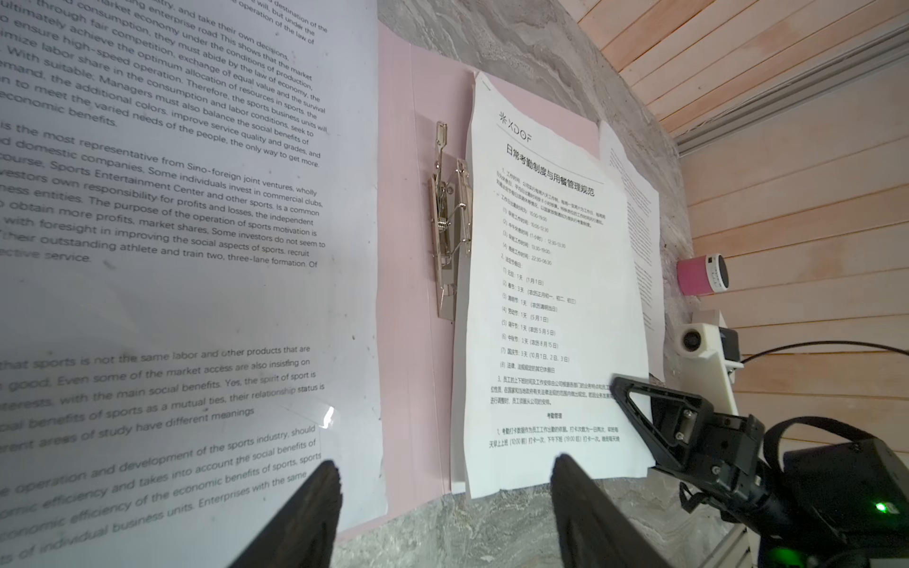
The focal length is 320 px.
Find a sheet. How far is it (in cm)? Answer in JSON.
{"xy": [191, 131], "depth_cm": 15.1}
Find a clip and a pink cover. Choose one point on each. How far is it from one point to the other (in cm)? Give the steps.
Clip: at (450, 196), depth ≈ 23.3 cm
Pink cover: at (424, 81), depth ≈ 24.9 cm
Offset across the image ≈ 9.1 cm
Depth offset = 24.9 - 23.3 = 1.6 cm
Total distance = √(offset across the image² + depth offset²) = √(9.1² + 1.6²) = 9.2 cm
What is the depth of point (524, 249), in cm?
27.5
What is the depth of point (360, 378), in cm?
18.2
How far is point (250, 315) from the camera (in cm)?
15.4
